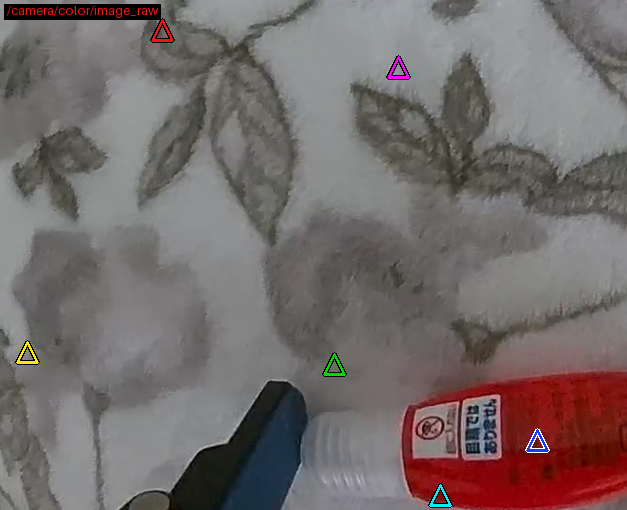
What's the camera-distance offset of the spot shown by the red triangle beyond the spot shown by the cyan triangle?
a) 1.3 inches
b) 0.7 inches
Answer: a
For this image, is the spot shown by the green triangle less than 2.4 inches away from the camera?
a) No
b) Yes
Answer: a
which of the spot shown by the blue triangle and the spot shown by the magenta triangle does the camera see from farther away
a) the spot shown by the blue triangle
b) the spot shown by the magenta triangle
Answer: b
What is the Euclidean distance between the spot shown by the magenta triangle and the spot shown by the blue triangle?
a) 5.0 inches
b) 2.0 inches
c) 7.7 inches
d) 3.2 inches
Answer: d
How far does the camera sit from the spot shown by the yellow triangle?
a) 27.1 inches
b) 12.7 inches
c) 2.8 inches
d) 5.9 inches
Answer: d
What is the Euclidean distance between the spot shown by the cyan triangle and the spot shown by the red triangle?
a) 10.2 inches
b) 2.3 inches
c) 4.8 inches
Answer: c
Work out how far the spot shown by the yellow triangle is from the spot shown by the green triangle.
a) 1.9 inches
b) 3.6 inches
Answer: b
